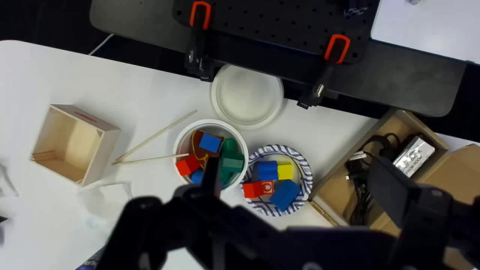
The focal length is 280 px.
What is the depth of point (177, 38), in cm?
47.2
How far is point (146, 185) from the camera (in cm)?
63.8
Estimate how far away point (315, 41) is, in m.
0.42
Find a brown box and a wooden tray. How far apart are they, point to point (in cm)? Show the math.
Brown box: at (337, 184), depth ≈ 59.2 cm
Wooden tray: at (75, 146), depth ≈ 64.5 cm
Difference across the image ≈ 60.1 cm
Depth difference = 64.5 - 59.2 = 5.3 cm
Distance = sqrt(difference across the image^2 + depth difference^2) = sqrt(60.1^2 + 5.3^2) = 60.3 cm
